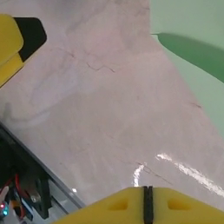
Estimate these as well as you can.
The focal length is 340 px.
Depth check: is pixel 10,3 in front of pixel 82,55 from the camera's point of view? No.
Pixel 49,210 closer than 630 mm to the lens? Yes.
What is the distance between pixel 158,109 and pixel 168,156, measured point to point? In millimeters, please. 30
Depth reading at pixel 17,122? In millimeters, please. 434
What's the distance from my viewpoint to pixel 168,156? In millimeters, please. 211
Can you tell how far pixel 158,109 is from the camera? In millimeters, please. 204
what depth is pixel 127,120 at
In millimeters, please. 235
